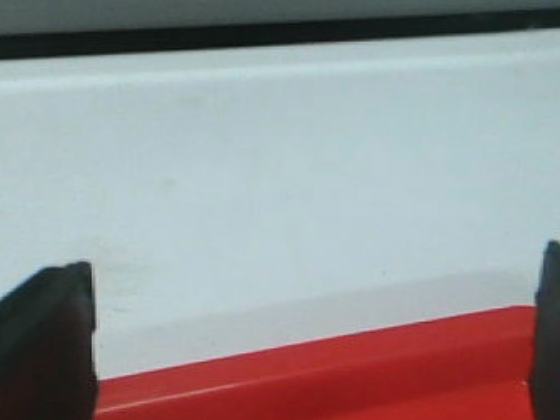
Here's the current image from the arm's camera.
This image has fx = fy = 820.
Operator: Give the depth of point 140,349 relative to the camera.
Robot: It's about 36.6 cm away.
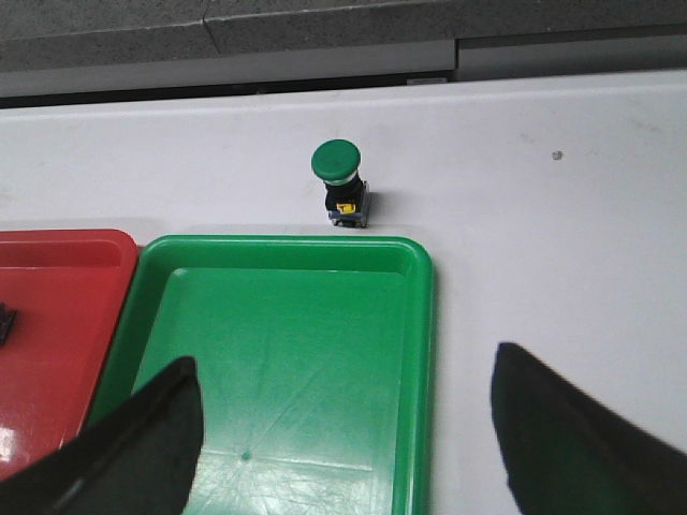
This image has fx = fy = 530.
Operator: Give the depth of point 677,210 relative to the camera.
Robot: It's about 41.0 cm away.
